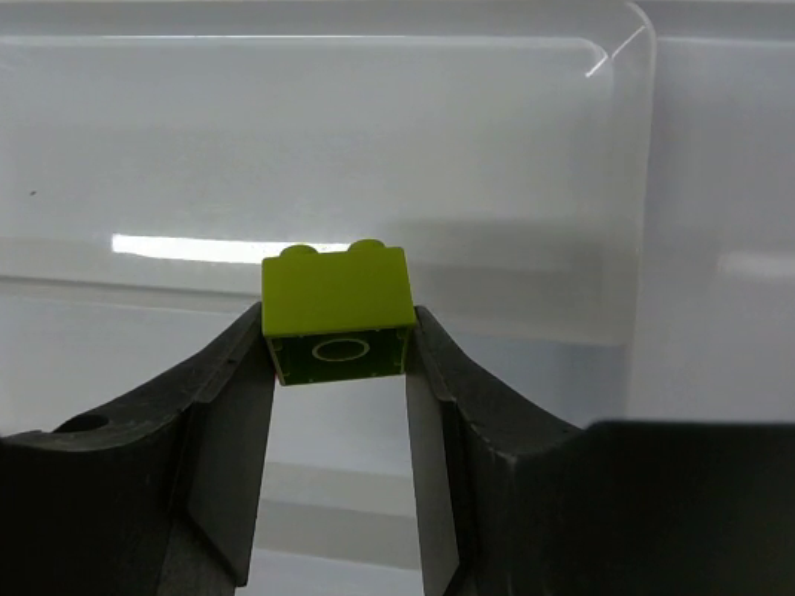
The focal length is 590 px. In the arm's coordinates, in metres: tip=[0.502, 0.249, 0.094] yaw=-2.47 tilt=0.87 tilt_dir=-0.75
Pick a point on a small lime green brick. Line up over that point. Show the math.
Small lime green brick: pixel (336, 308)
Where the gripper would land: (340, 318)
Offset right in the image ≈ 0.002 m
Offset up in the image ≈ 0.004 m
Image right, in the arm's axes = (cos(yaw), sin(yaw)) = (cos(-2.47), sin(-2.47)) = (-0.783, -0.622)
Image up, in the arm's axes = (-sin(yaw), cos(yaw)) = (0.622, -0.783)
Move = offset right * image right + offset up * image up = 0.002 * (-0.783, -0.622) + 0.004 * (0.622, -0.783) = (0.001, -0.004) m
New position = tip + move = (0.502, 0.249) + (0.001, -0.004) = (0.503, 0.245) m
Distance to move = sqrt(0.001^2 + (-0.004)^2) = 0.004 m
Already lined up (within 0.02 m)? 0.004 < 0.02, so yes
